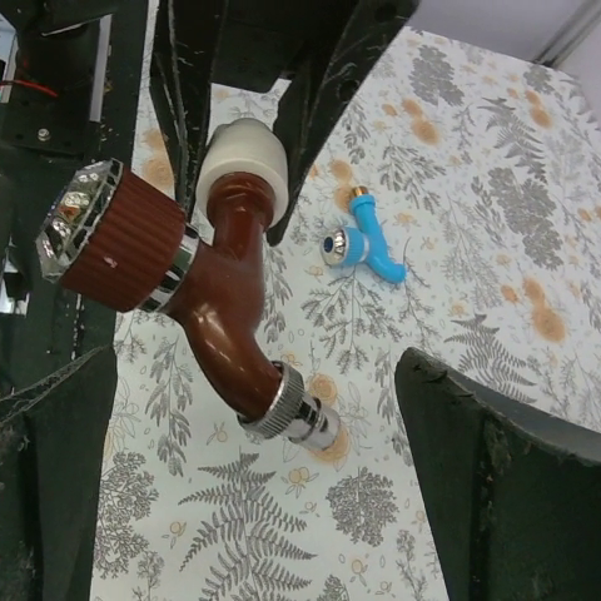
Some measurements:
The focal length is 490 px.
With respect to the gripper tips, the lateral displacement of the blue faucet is 0.10 meters to the right.
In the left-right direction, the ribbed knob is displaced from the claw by 0.03 meters to the left.
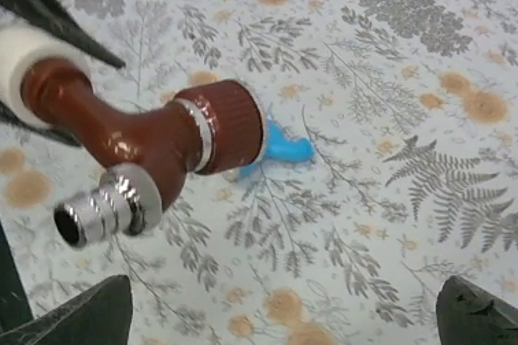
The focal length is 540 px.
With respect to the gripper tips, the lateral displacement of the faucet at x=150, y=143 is 0.05 meters to the left.
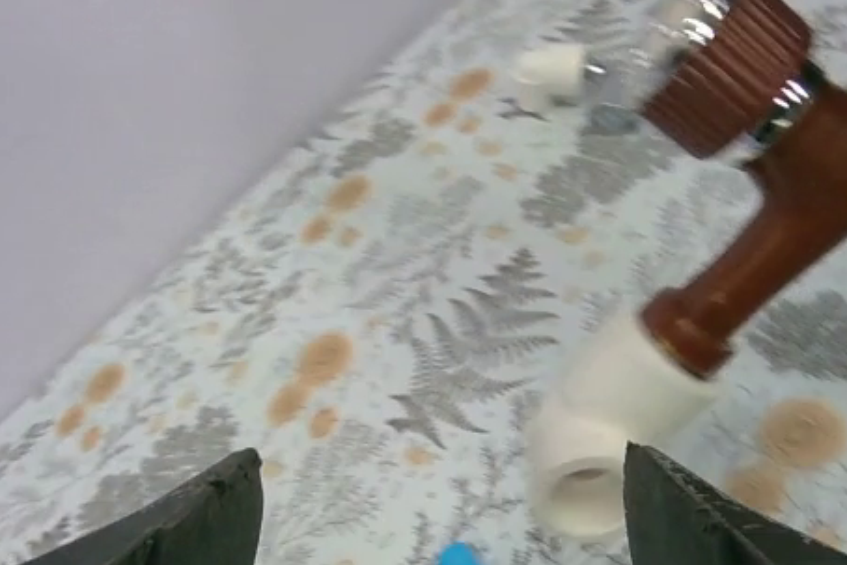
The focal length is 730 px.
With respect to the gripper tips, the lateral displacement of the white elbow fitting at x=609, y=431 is 0.04 meters to the right.
